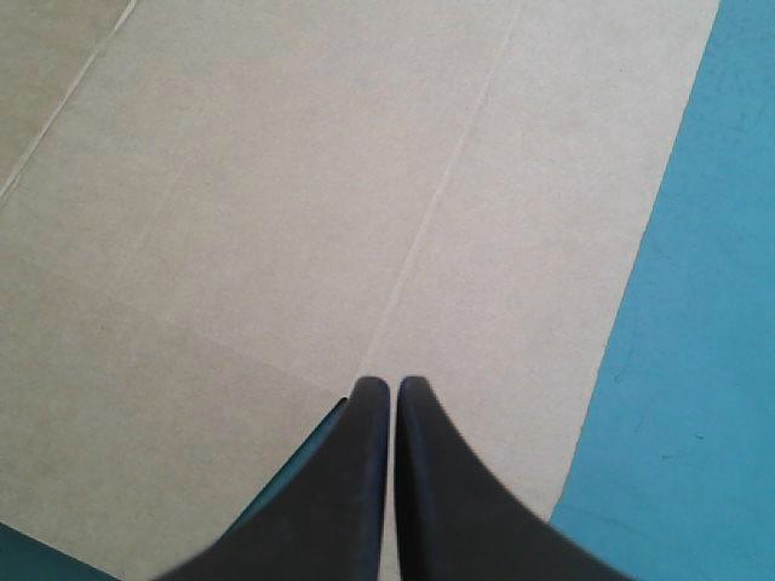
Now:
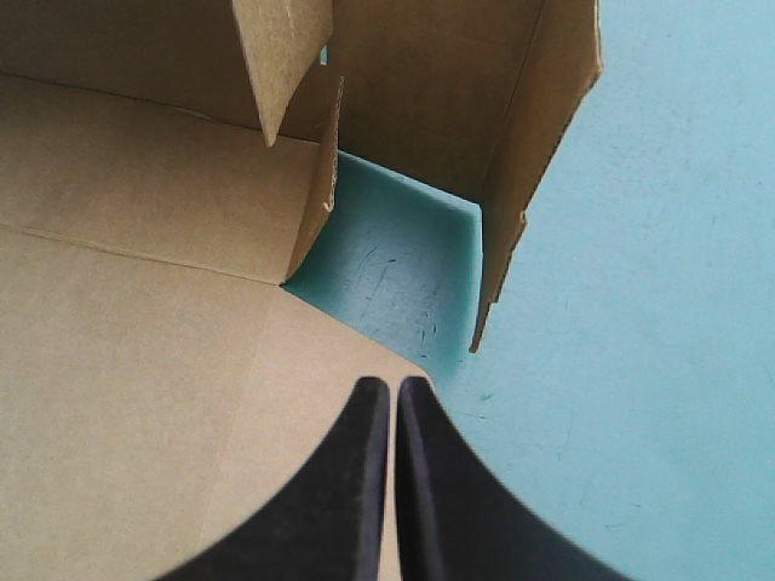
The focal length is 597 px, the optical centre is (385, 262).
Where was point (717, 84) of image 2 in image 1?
out of view
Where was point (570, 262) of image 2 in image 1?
[647, 165]
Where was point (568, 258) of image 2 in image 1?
[645, 161]
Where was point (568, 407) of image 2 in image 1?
[631, 326]
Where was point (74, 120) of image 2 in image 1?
out of view
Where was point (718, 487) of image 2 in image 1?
out of view
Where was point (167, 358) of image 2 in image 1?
[188, 245]
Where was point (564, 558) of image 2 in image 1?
on the gripper
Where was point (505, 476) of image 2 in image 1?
[555, 395]
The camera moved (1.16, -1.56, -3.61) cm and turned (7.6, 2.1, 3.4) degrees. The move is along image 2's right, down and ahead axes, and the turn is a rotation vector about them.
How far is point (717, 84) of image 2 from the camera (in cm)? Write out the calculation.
In image 1: out of view, so can't triangulate
Depth by eye ≈ 41.0 cm
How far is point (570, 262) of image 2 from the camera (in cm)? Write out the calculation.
In image 1: (647, 165)
Lens distortion: small
Without the rotation = (647, 165) rotated by (-7.6, -2.1, -3.4) degrees = (614, 232)
Shift in x = 614 - 570 = 44 px
Pixels from centre = 614 - 385 = 229 px
Depth = (focal length * move right - pixels from centre * move ahead) / shift = (597 * 1.16 - 229 * (-3.61)) / 44 = (692.52 - (-826.69)) / 44 = 1519.21 / 44 = 34.5 cm
